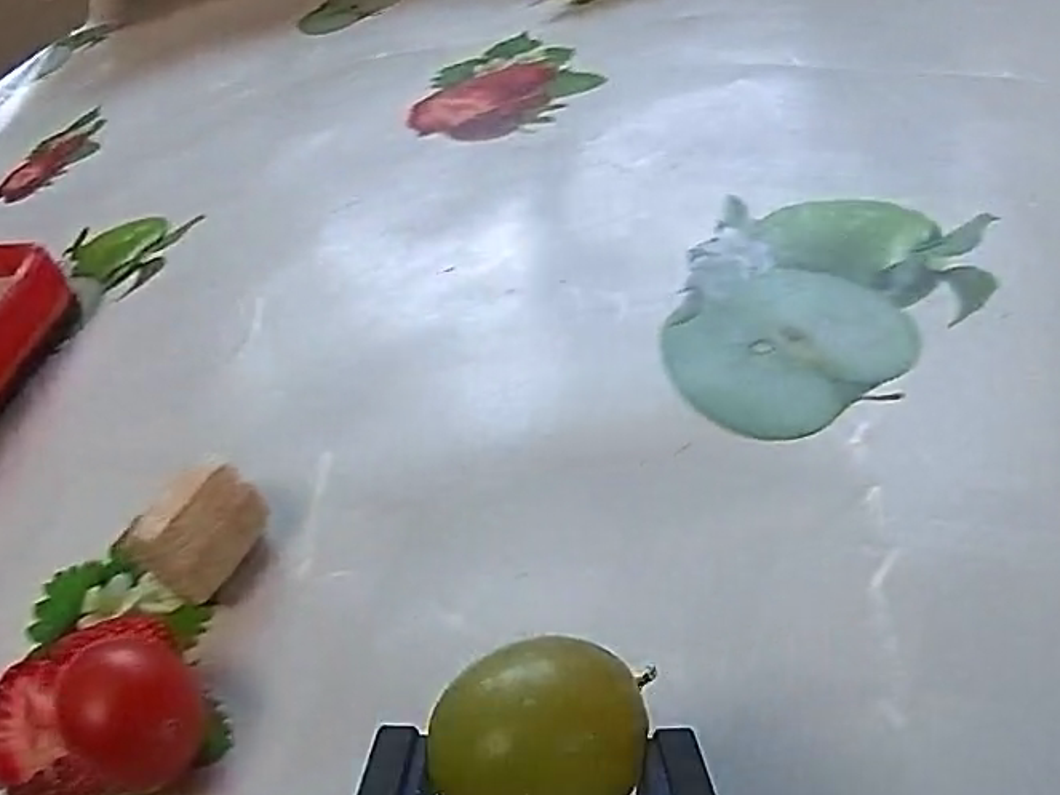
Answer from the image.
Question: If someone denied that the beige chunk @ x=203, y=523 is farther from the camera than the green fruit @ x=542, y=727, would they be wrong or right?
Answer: Wrong

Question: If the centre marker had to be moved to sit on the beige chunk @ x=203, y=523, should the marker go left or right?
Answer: Left

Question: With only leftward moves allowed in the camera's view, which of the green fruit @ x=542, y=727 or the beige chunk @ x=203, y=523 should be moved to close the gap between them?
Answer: The green fruit

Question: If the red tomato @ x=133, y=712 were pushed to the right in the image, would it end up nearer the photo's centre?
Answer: Yes

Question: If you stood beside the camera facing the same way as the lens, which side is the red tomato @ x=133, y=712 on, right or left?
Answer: Left

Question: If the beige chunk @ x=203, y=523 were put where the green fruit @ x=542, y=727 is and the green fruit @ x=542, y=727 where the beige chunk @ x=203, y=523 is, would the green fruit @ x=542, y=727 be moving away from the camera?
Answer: Yes

